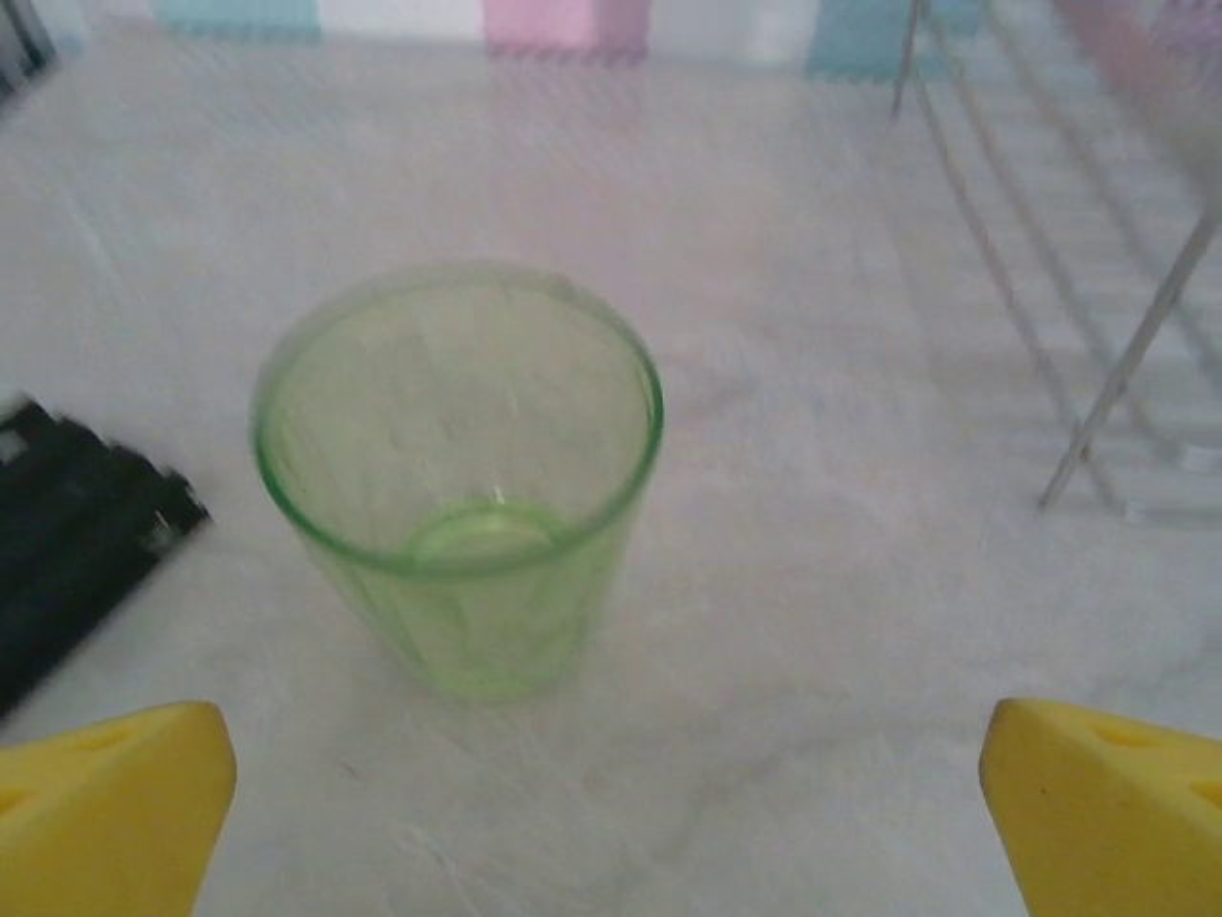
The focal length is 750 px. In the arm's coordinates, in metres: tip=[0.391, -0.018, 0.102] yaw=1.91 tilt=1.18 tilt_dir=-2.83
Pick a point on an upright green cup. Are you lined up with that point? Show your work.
Upright green cup: at (461, 480)
Spot straight below the gripper: (577, 893)
Offset right in the image ≈ -0.035 m
Offset up in the image ≈ 0.100 m
Image right, in the arm's axes = (cos(yaw), sin(yaw)) = (cos(1.91), sin(1.91)) = (-0.333, 0.943)
Image up, in the arm's axes = (-sin(yaw), cos(yaw)) = (-0.943, -0.333)
Move = offset right × image right + offset up × image up = -0.035 × (-0.333, 0.943) + 0.100 × (-0.943, -0.333) = (-0.083, -0.066) m
Target = tip + move = (0.391, -0.018) + (-0.083, -0.066) = (0.308, -0.084) m
Length of the move = √((-0.083)² + (-0.066)²) = 0.106 m
Lined up (within 0.02 m)? 0.106 ≥ 0.02, so no
